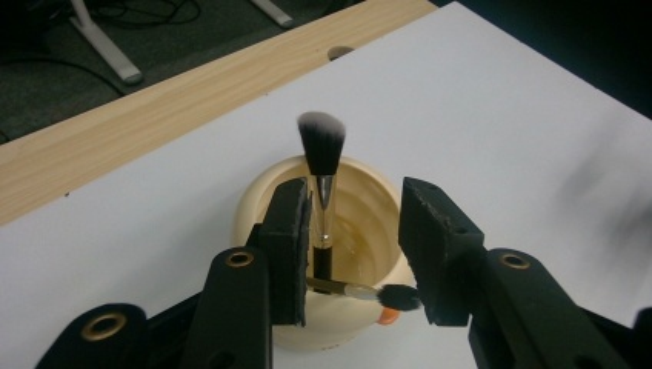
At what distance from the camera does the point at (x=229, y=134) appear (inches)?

12.6 in

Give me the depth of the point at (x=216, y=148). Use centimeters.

30.9 cm

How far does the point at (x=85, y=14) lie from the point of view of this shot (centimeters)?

130.6 cm

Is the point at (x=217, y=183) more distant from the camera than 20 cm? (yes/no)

Yes

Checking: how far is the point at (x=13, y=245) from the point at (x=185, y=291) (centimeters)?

12.4 cm

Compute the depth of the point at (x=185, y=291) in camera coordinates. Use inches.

9.3 in

